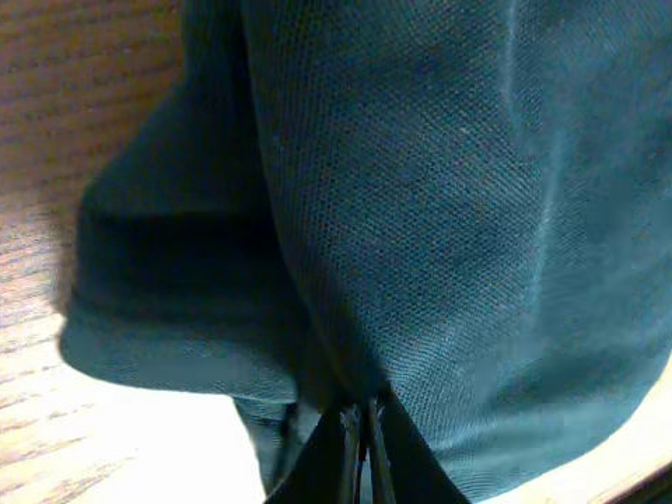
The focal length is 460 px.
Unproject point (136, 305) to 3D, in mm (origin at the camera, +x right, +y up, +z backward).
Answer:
(-43, -12, -101)

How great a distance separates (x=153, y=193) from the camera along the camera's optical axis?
0.326 feet

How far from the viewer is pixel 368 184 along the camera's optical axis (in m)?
0.088

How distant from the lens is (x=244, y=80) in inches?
3.67

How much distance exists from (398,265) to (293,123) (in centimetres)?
3.4

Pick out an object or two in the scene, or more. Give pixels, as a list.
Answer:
- dark cloth [475,210]

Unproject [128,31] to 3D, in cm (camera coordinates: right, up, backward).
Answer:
(-4.5, 4.8, -10.1)

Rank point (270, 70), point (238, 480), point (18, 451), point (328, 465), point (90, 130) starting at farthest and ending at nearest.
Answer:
point (238, 480)
point (18, 451)
point (90, 130)
point (270, 70)
point (328, 465)

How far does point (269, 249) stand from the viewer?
104mm

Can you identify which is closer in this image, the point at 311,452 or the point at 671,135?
the point at 311,452

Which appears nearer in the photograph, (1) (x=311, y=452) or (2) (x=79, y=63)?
(1) (x=311, y=452)

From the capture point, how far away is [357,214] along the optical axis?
8.9cm

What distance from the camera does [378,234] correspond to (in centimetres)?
9.1

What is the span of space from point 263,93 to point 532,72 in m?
0.063

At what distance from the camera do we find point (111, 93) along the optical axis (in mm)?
104

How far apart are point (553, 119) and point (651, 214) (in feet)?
0.183

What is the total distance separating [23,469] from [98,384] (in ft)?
0.106

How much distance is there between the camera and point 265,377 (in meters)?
0.109
